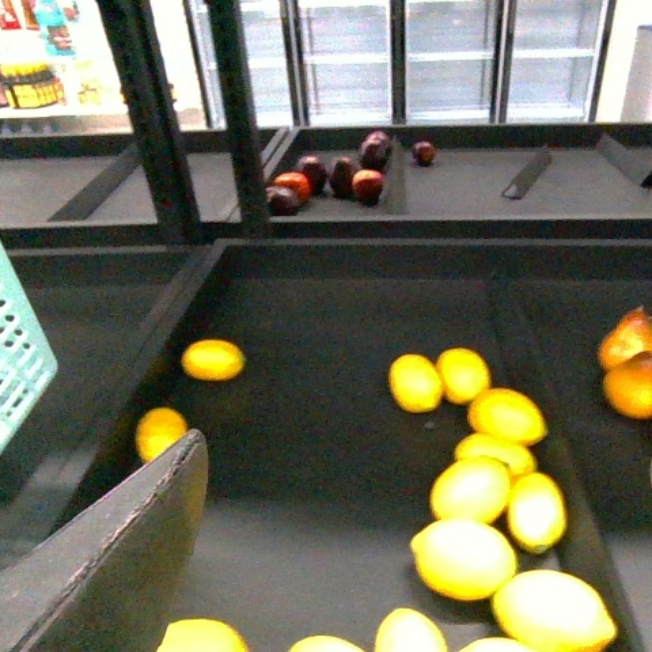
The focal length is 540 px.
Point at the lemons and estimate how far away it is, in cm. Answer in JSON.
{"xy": [465, 557], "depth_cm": 46.2}
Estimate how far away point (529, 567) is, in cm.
50.5
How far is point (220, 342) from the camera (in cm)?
77.6
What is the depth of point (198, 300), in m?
0.844
